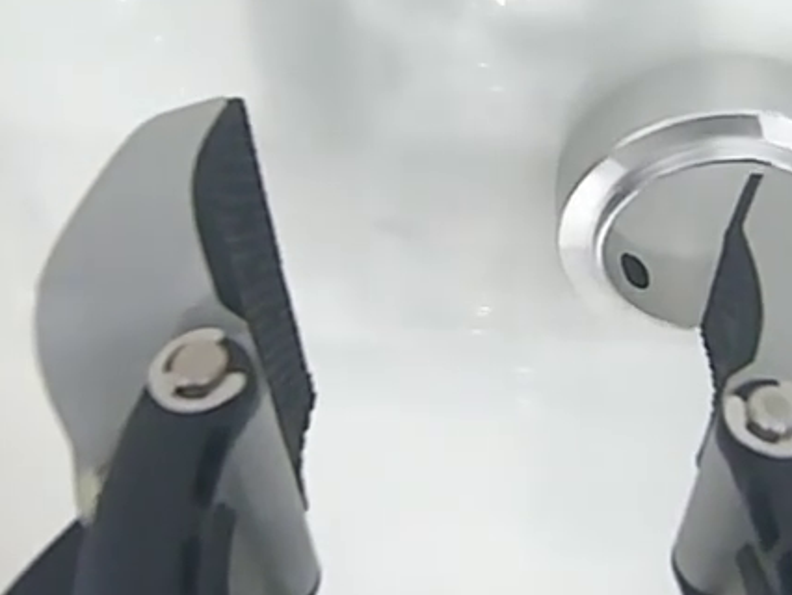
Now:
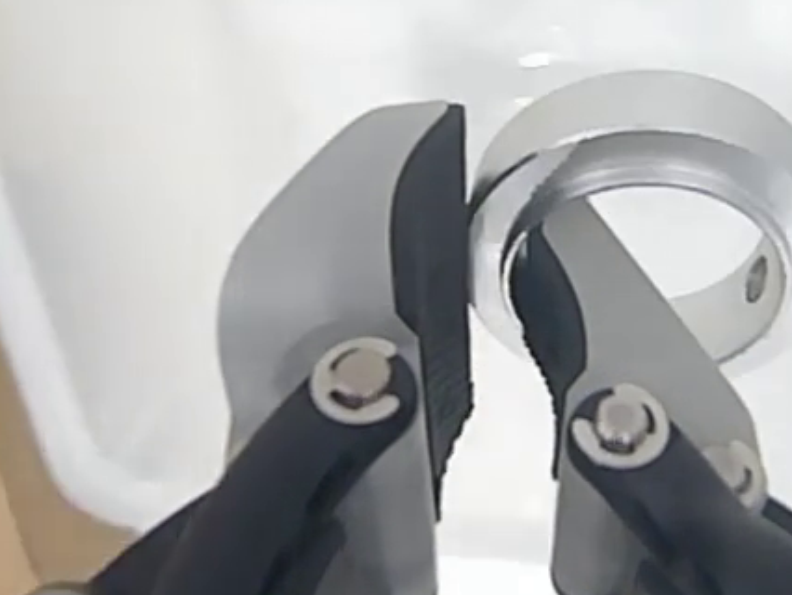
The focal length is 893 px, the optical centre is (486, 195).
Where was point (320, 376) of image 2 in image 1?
moved
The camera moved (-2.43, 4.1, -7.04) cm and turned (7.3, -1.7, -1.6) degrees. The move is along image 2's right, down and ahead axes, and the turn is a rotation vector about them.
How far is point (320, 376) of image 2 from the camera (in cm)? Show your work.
Same point in image 1: it moved, so can't triangulate
Depth ≈ 8.6 cm
